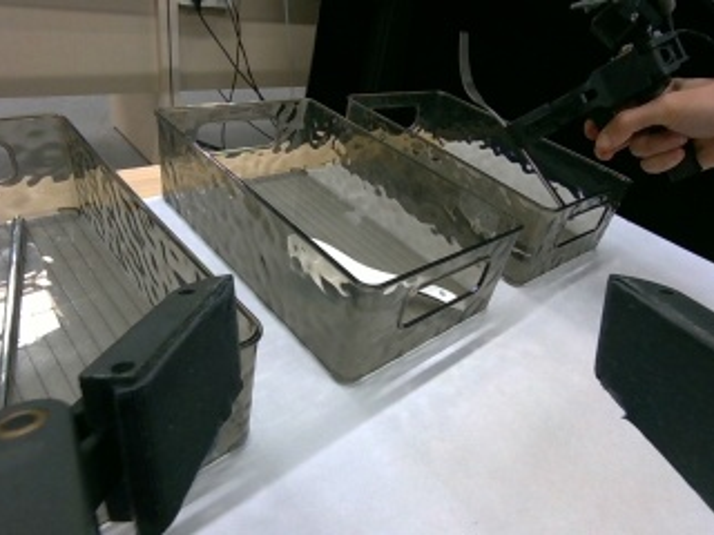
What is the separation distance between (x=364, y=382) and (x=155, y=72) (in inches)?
49.14

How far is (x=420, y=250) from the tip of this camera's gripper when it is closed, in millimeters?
308

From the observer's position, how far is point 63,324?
0.953 feet

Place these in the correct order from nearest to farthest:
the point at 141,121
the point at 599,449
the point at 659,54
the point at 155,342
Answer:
the point at 155,342
the point at 599,449
the point at 659,54
the point at 141,121

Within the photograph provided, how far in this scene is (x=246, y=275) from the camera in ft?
1.125

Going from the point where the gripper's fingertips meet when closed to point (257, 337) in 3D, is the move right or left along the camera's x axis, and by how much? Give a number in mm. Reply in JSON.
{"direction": "left", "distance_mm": 57}

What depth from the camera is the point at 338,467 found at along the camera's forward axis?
24.6cm

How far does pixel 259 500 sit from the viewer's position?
0.226 m

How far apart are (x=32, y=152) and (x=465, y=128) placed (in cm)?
43.7

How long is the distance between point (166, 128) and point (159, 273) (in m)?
0.145

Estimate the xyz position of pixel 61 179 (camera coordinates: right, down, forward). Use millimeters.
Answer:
(-218, -65, 367)

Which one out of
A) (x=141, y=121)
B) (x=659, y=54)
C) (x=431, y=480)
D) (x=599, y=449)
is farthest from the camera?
(x=141, y=121)

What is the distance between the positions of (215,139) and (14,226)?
166 mm

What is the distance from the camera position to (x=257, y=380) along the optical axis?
28.3 cm

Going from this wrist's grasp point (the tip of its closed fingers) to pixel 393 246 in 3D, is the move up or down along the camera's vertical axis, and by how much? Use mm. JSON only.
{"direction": "up", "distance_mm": 26}

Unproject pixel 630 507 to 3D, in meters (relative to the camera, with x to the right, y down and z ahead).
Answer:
(0.147, 0.129, 0.251)

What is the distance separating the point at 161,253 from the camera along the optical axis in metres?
0.270

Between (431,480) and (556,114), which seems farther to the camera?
(556,114)

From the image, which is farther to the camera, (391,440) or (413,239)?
(413,239)

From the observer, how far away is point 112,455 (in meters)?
0.067

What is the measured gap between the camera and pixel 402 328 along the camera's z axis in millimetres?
291

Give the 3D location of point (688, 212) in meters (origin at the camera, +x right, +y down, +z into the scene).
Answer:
(0.553, -0.091, 0.776)

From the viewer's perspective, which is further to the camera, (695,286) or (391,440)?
(695,286)

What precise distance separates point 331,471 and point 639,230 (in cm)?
47.6

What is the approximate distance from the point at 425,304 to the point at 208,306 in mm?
283

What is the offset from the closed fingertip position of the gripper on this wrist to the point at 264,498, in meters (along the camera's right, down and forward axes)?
(-0.058, 0.100, 0.115)

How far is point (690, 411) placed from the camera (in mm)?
70
